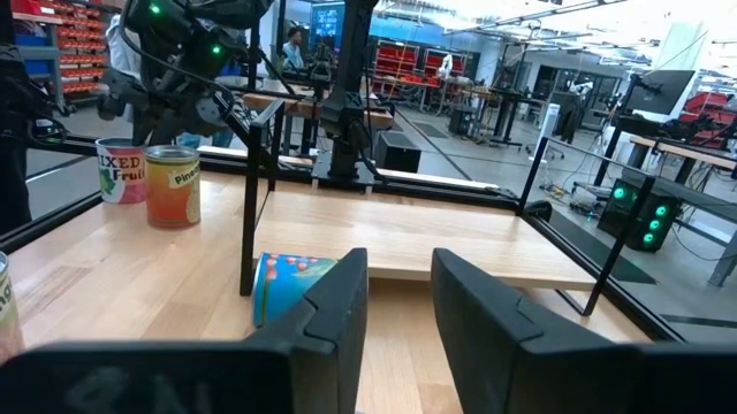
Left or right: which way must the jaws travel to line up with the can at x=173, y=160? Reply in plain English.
Left.
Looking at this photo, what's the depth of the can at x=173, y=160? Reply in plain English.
That's 18.0 inches.
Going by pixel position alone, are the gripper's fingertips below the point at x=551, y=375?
No.
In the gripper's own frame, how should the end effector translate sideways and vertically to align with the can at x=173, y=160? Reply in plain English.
Go 9.9 inches left and 2.0 inches down.
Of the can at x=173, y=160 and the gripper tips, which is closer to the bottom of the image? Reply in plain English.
The gripper tips are closer to the bottom edge than the can at x=173, y=160.
